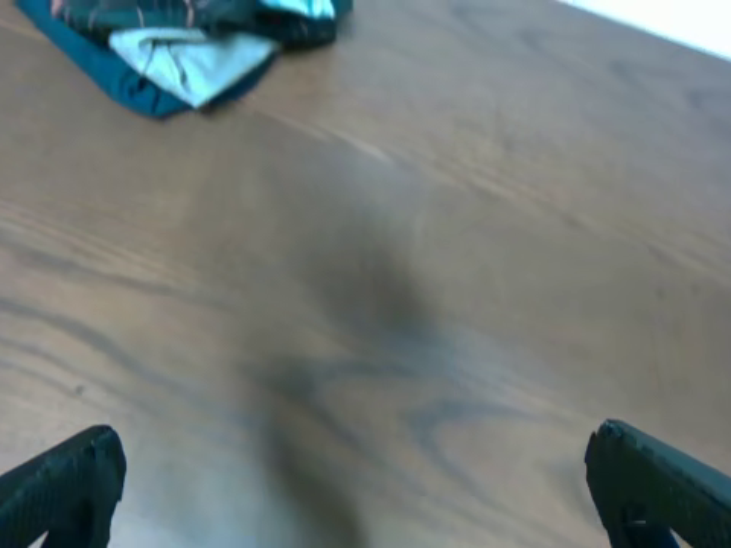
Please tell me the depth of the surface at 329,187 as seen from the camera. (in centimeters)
42.6 centimeters
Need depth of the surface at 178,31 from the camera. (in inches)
14.7 inches
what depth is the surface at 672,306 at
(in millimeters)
428 millimeters
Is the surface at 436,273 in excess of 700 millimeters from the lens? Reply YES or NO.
NO
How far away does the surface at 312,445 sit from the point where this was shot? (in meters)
0.328 meters
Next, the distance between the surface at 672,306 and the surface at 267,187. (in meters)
0.362 meters
